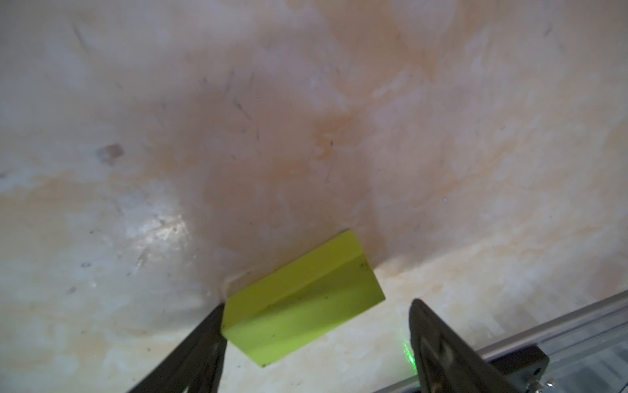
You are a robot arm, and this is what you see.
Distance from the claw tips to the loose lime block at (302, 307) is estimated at 12 mm.
